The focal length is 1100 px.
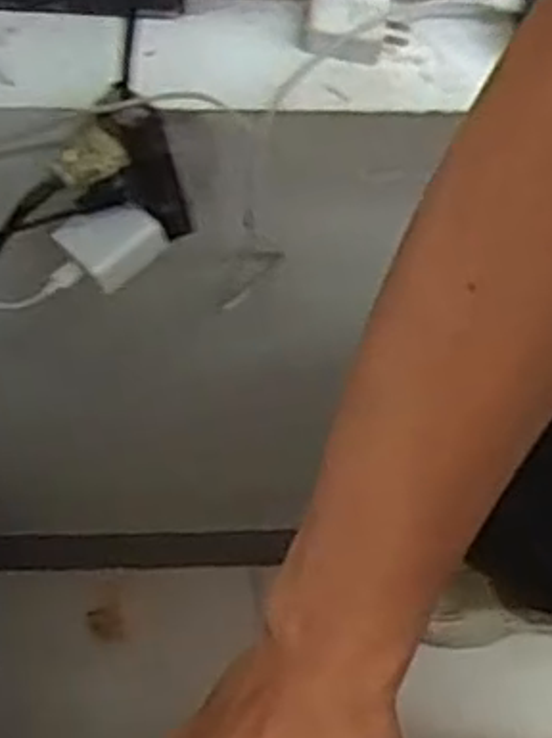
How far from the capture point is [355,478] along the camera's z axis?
1.175ft

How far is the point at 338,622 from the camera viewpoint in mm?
372

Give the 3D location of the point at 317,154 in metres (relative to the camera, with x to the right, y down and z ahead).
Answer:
(0.026, -0.135, 0.687)

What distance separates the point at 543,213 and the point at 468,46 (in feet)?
1.41

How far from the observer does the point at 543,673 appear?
137.4 cm

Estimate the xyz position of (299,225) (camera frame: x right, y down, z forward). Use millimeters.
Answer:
(16, -96, 732)

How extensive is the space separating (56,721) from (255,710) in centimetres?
96.6

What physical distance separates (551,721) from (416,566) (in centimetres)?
108.5

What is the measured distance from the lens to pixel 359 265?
30.66 inches

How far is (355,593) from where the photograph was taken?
1.206 feet

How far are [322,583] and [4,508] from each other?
0.90 m

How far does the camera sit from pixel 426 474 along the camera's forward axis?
0.35 metres

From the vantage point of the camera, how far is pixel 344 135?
0.68 meters

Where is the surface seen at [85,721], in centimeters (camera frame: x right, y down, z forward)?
(-22.2, 41.0, 128.0)

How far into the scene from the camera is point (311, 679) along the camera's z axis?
0.38 metres

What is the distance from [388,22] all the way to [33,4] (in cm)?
22.4

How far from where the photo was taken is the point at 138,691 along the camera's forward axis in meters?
1.30

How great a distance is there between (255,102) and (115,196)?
0.10m
